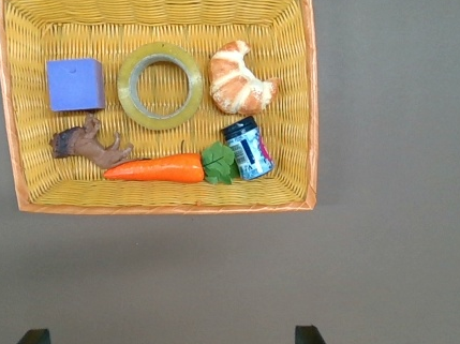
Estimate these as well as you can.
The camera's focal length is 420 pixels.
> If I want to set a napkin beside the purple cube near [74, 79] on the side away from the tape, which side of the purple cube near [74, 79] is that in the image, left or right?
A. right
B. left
B
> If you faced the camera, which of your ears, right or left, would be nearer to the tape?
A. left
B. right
B
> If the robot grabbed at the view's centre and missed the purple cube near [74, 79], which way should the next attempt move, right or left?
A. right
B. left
B
